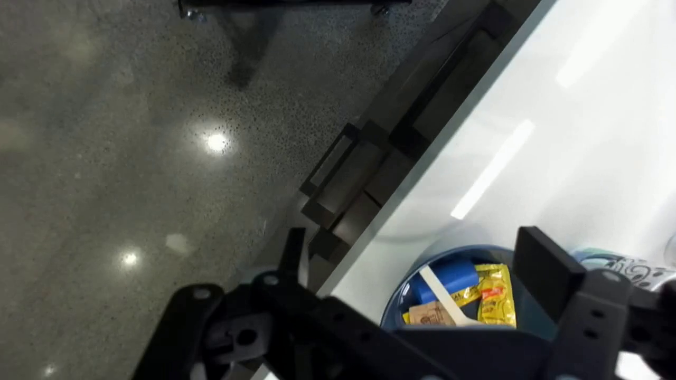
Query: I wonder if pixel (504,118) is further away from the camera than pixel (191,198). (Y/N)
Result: N.
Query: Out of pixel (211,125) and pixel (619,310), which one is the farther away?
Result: pixel (211,125)
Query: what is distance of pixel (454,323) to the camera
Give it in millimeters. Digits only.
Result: 362
